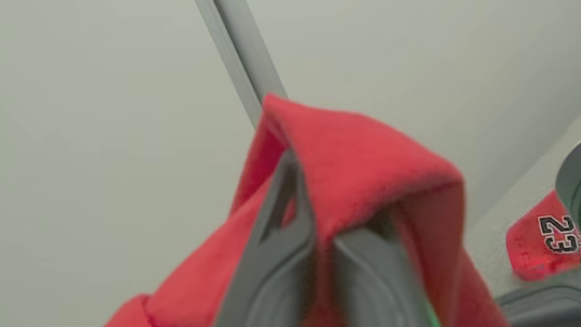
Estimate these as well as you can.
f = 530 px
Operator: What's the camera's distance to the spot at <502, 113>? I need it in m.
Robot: 1.112
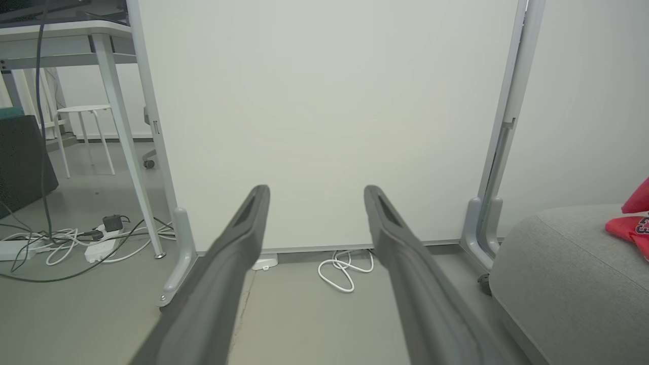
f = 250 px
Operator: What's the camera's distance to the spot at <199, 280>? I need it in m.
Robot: 0.063
